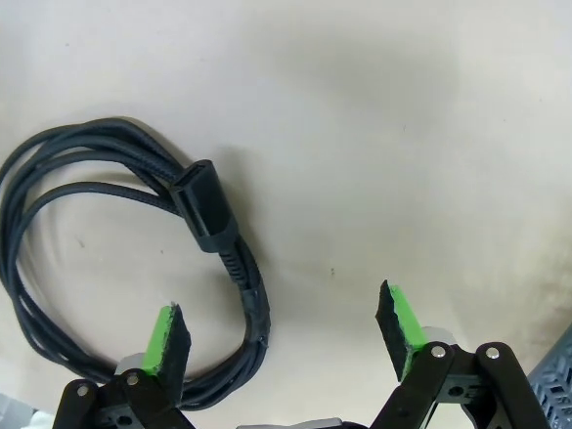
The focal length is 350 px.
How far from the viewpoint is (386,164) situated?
14.8 centimetres

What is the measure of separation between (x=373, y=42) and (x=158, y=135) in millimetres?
94

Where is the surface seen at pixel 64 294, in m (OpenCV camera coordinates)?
(-0.127, 0.045, 0.171)

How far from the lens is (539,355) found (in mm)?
229

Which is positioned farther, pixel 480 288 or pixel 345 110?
pixel 480 288

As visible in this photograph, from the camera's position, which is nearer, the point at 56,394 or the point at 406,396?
the point at 406,396

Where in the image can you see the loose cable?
(123, 260)

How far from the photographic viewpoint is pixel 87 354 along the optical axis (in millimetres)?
193

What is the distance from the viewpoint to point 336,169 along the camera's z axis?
0.486 ft

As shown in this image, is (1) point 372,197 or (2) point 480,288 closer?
(1) point 372,197

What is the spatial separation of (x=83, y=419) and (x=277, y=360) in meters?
0.14

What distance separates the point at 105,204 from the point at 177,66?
0.07 meters

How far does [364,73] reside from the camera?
0.13 meters

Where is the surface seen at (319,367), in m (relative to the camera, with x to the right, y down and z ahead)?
(0.020, 0.094, 0.204)

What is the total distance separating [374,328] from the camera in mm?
191

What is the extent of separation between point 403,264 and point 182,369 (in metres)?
0.12

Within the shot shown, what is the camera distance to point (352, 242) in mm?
165

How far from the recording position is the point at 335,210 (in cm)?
15.7
